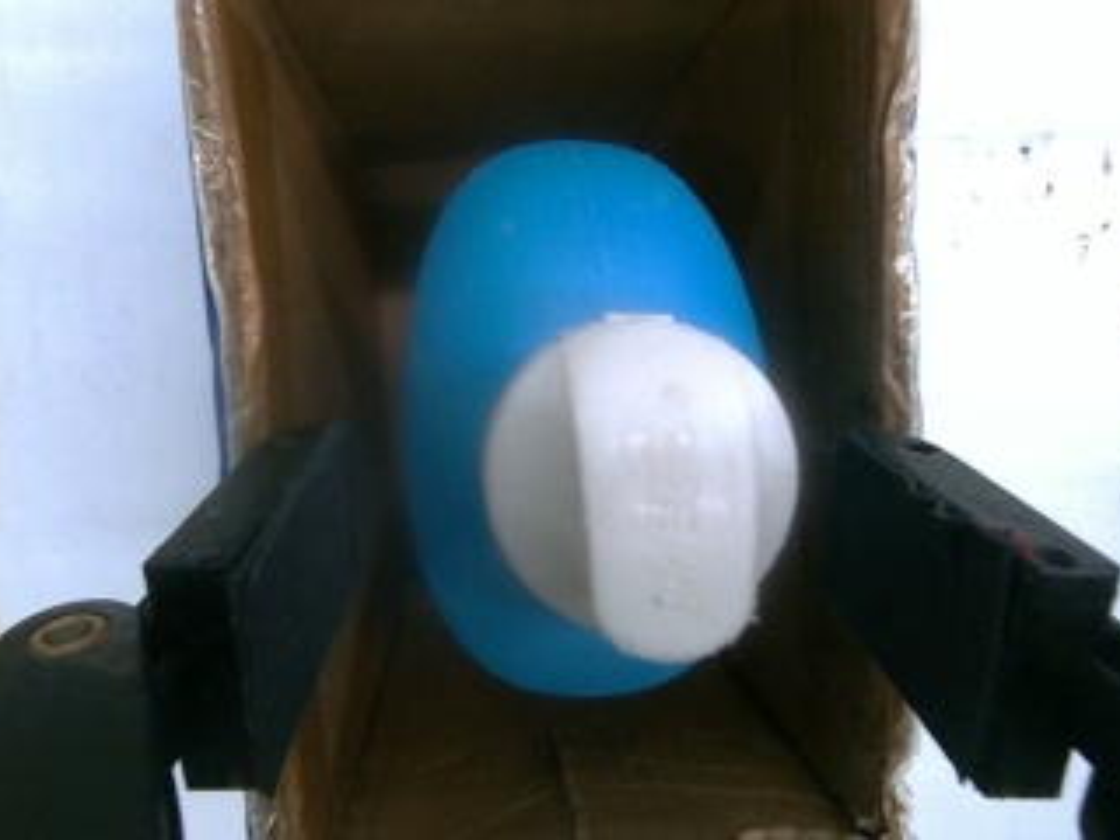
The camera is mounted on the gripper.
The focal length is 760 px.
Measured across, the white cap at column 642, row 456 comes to 32 millimetres.
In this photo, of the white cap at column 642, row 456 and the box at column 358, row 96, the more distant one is the box.
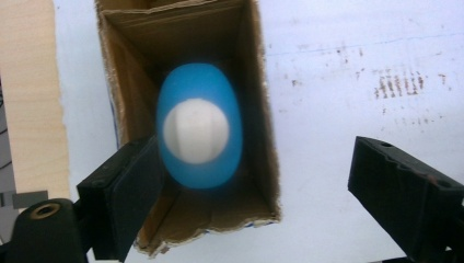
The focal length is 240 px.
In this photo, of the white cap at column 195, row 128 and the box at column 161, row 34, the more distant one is the box.
